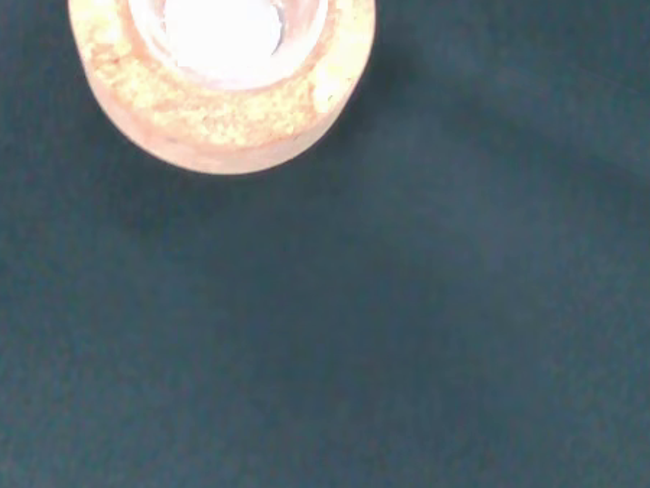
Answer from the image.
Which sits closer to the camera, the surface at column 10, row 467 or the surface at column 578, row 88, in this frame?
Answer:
surface at column 10, row 467
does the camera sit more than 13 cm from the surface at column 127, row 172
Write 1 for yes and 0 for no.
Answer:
1
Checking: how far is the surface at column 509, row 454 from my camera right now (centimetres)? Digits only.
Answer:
25.6
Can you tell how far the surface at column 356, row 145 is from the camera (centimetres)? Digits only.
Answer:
26.2
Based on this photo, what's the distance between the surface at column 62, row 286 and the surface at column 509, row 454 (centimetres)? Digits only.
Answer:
13.4
